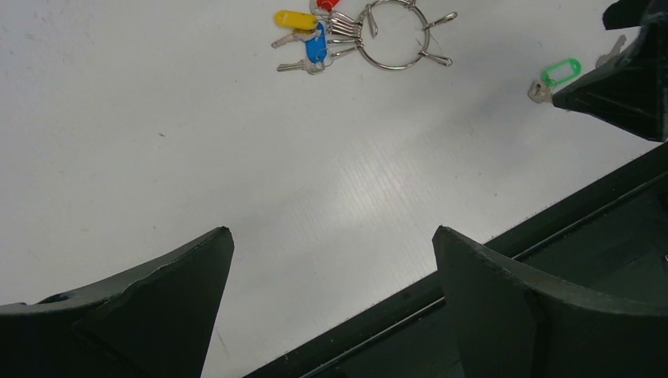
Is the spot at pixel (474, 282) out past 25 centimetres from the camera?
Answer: No
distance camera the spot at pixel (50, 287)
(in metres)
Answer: Around 0.361 metres
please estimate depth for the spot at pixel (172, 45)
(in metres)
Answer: Around 0.379 metres
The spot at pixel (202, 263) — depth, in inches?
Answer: Around 4.5 inches
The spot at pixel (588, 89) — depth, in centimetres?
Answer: Around 23.9 centimetres
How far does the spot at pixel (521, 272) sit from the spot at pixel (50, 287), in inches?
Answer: Around 17.9 inches
